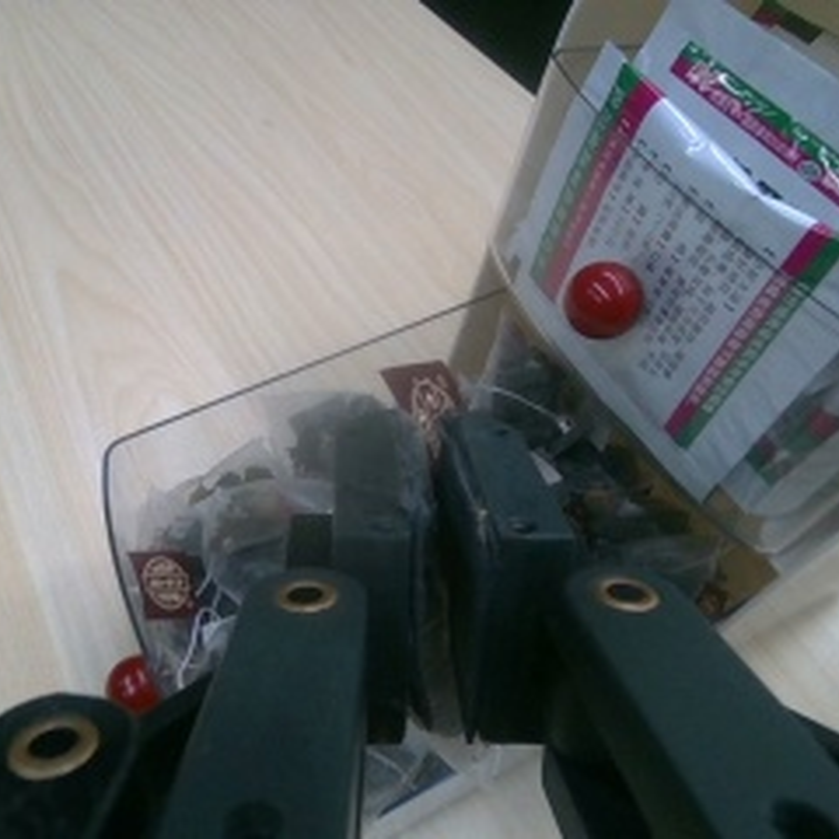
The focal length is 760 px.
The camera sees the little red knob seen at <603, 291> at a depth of 7 in.
